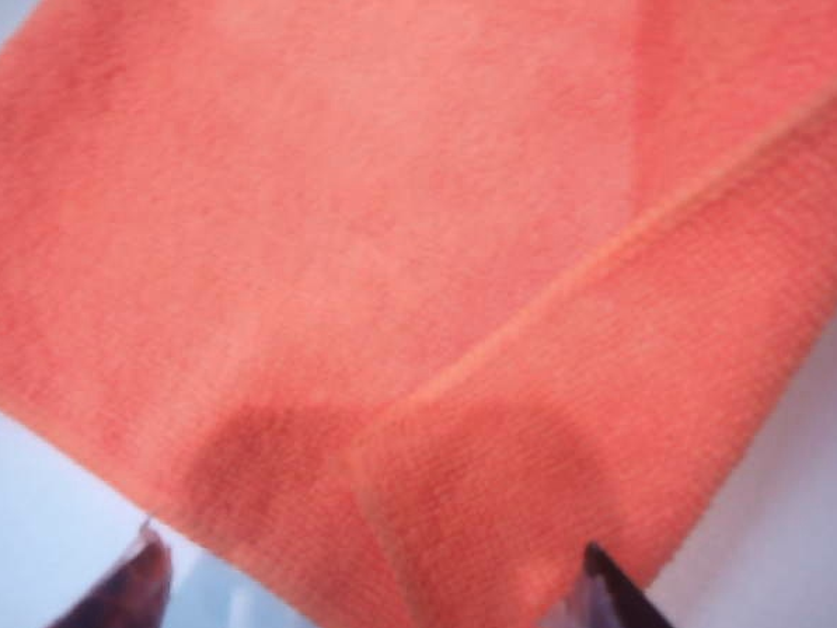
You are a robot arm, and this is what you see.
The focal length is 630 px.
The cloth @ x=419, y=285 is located 0.073 m from the end effector's fingertips.
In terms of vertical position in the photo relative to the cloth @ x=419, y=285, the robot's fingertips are further down.
